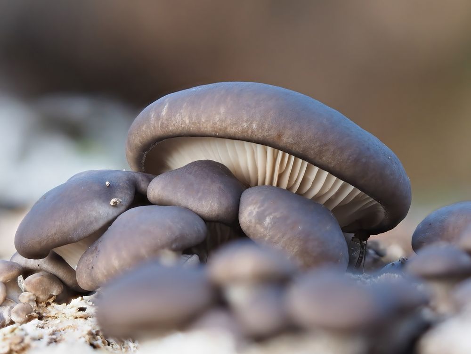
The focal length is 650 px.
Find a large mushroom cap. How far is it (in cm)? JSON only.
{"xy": [277, 148], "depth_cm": 11.4}
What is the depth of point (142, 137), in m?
0.13
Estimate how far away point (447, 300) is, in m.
0.09
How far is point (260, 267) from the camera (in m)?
0.08
